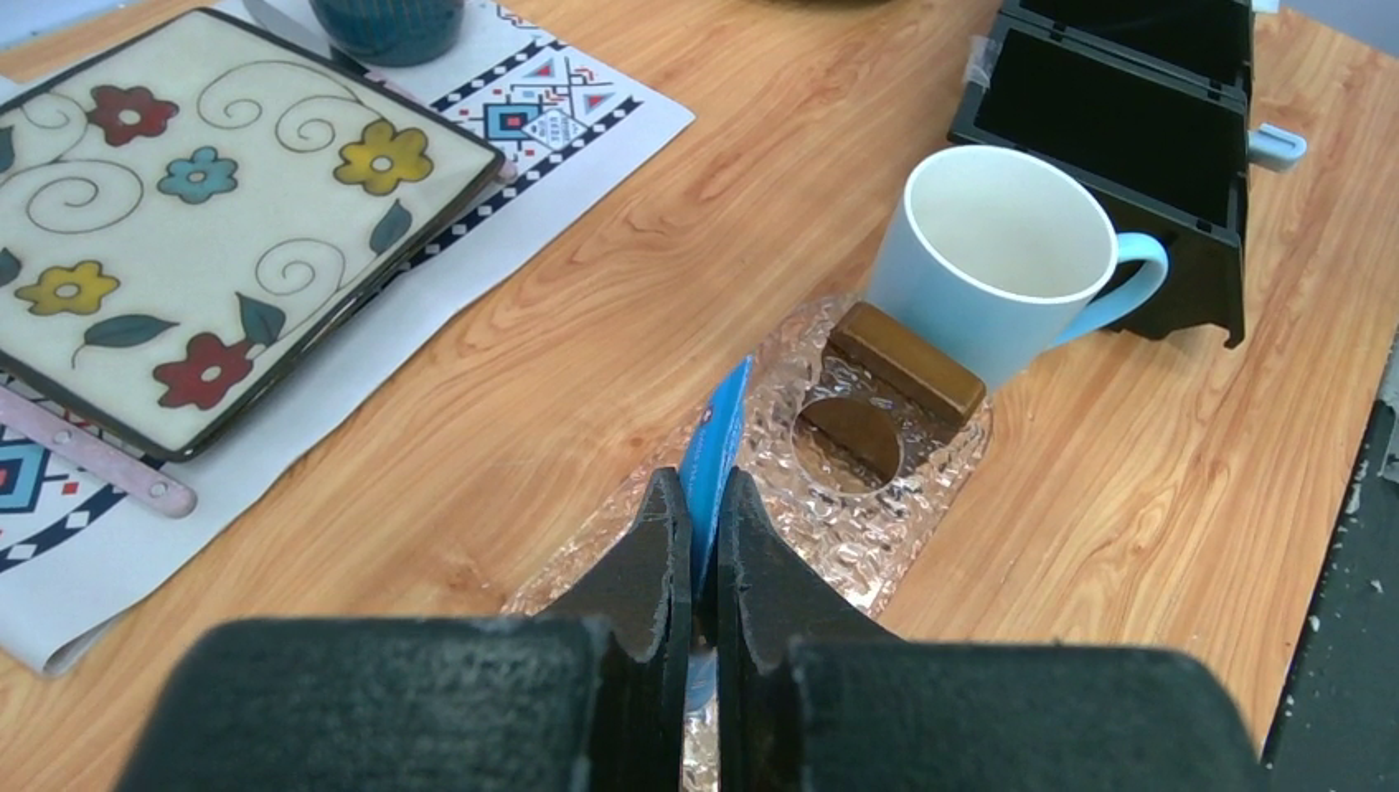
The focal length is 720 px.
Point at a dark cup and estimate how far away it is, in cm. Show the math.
Position in the image: (400, 42)
Opposite edges: (329, 33), (457, 33)
Size in pixels = 457 - 329 = 128 px
Real size ≈ 7.1 cm
Distance = focal length × real size / size in pixels = 720 × 7.1 / 128 = 39.9 cm
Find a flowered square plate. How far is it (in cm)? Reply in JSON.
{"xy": [230, 182], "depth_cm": 34.9}
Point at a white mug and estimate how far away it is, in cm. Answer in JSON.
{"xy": [1003, 251], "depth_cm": 31.2}
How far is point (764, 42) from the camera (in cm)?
48.6
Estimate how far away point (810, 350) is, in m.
0.276
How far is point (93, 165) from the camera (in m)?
0.344
